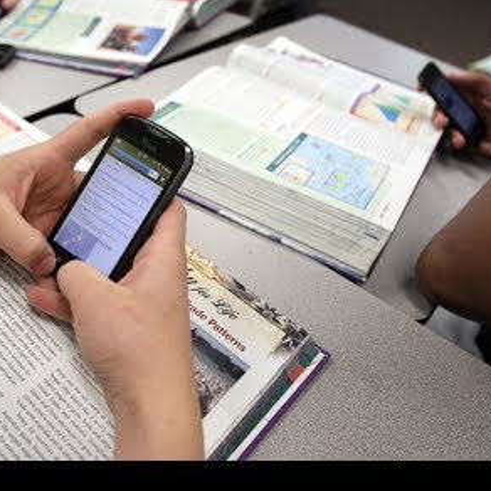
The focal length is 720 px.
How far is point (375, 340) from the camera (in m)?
0.460
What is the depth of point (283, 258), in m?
0.512
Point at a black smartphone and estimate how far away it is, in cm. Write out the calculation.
Pixel: (121, 197)
Endpoints: (56, 268), (167, 130)
Size in pixels = √((167 − 56)² + (268 − 130)²) = 177 px
Actual size ≈ 11.4 cm
Distance from the camera = focal length × actual size ÷ size in pixels = 720 × 11.4 ÷ 177 = 46.4 cm
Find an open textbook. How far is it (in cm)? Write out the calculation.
Pixel: (305, 148)
Endpoints: (167, 98), (412, 189)
Size in pixels = √((412 − 167)² + (189 − 98)²) = 261 px
Actual size ≈ 22.0 cm
Distance from the camera = focal length × actual size ÷ size in pixels = 720 × 22.0 ÷ 261 = 60.7 cm
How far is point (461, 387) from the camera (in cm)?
43.8
